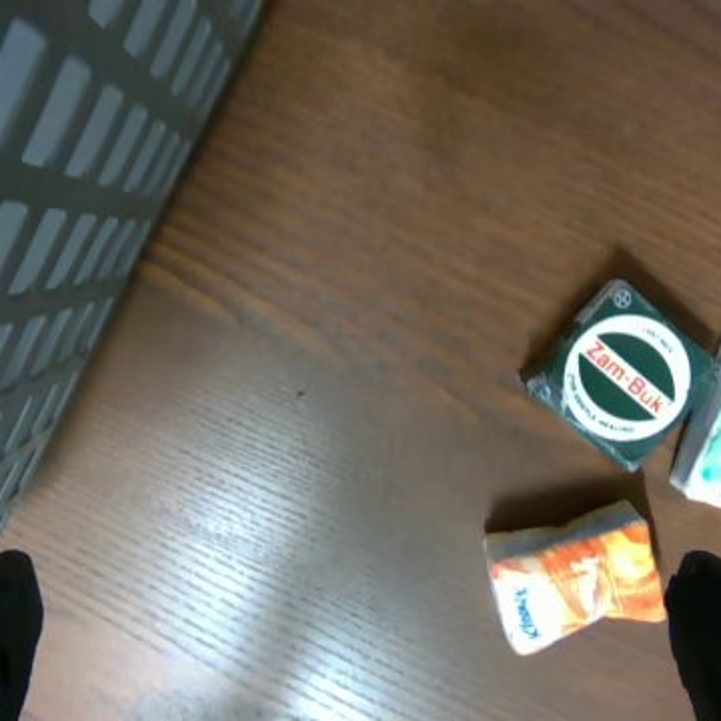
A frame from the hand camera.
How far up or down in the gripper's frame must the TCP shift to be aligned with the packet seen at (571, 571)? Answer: down by 5.5 in
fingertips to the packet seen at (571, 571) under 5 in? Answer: no
